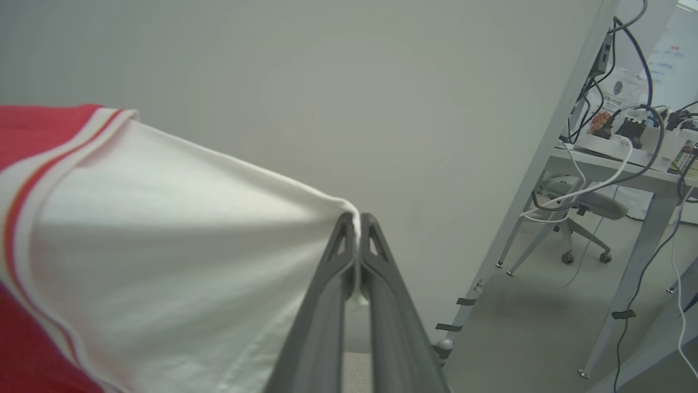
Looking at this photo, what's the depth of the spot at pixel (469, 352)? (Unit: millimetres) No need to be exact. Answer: 1009
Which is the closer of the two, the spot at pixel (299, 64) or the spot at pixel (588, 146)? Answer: spot at pixel (299, 64)
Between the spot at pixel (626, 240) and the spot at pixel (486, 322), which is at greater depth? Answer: spot at pixel (626, 240)
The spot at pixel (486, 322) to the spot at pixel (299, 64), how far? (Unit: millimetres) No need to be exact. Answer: 1266
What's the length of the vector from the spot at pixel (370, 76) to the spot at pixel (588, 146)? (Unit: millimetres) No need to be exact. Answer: 539
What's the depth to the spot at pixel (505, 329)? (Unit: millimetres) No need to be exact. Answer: 1137
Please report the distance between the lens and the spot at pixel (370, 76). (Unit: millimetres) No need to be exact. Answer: 433
